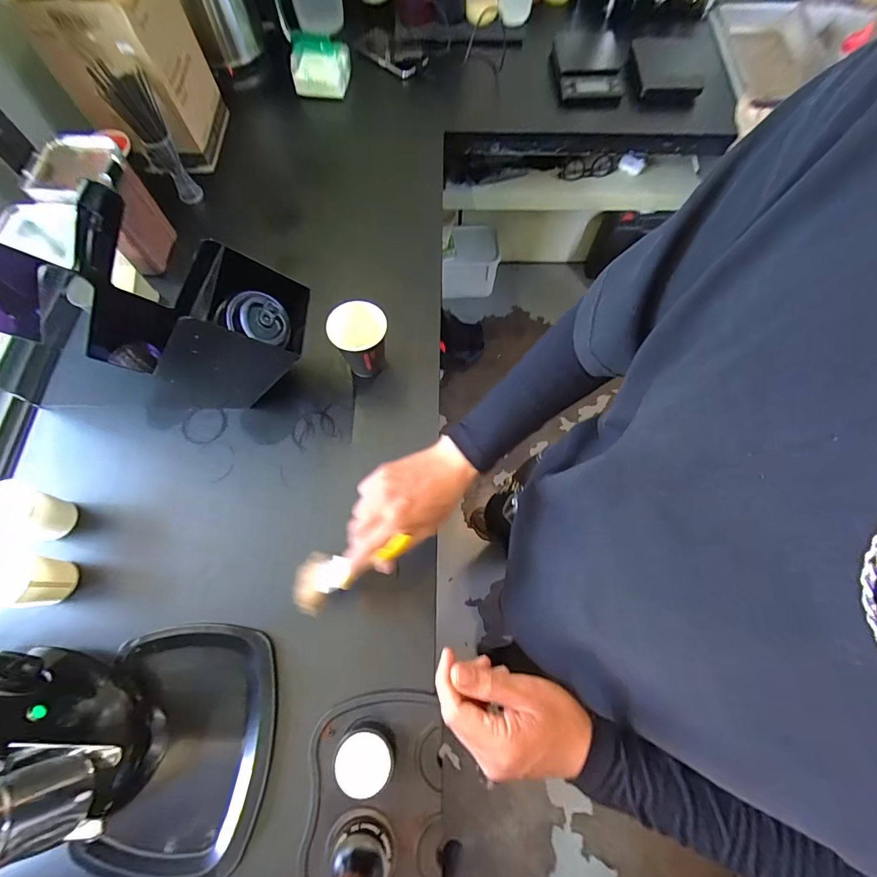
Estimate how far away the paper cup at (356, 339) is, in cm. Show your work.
Edges: (359, 300), (359, 378)
Physical size ≈ 11.2 cm
Size in the image = 378 − 300 = 78 px
Focal length ≈ 420 px
Distance = focal length × physical size ÷ size in the image = 420 × 11.2 ÷ 78 = 60.3 cm
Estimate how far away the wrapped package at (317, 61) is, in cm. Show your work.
Edges: (320, 36), (320, 99)
Physical size ≈ 11.9 cm
Size in the image = 99 − 36 = 63 px
Distance = focal length × physical size ÷ size in the image = 420 × 11.9 ÷ 63 = 79.3 cm
